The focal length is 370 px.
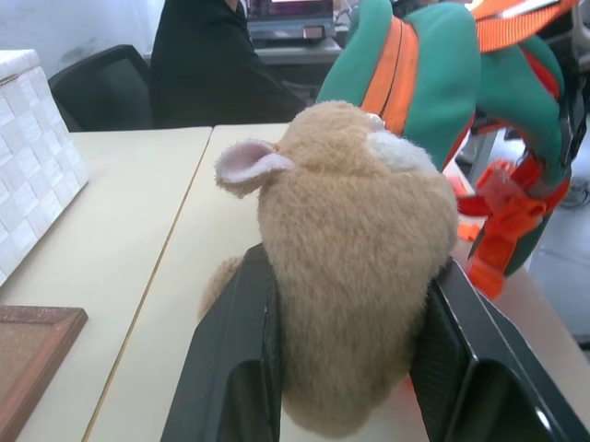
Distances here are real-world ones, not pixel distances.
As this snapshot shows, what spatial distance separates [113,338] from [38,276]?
0.14m

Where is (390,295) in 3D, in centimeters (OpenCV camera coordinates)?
(1.7, 1.3, 6.6)

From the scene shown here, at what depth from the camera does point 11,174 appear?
1.177 ft

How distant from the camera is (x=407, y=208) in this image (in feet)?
0.23

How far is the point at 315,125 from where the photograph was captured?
0.281 feet

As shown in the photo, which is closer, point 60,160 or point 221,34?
point 60,160

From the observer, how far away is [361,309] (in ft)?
0.21

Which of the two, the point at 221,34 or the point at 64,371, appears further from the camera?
the point at 221,34

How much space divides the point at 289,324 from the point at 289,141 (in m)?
0.04

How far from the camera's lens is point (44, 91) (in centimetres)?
41.8

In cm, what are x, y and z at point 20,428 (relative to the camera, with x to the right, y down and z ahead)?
(-19.4, 14.6, 25.4)

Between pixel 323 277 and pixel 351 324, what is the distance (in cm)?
1.0

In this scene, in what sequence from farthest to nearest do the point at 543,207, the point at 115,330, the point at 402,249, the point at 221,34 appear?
the point at 221,34 → the point at 115,330 → the point at 543,207 → the point at 402,249

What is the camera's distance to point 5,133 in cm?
35.3

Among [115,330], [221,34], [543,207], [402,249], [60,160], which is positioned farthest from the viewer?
[221,34]

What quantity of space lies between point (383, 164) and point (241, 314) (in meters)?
0.04

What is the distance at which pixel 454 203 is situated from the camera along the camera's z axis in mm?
74

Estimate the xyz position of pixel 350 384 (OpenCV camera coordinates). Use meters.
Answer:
(0.011, 0.031, 0.070)

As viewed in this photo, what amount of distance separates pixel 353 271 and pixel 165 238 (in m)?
0.39

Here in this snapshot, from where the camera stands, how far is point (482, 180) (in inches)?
10.31

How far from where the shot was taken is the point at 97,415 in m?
0.26

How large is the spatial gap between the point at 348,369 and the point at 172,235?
38.8cm

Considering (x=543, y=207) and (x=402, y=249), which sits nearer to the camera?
(x=402, y=249)
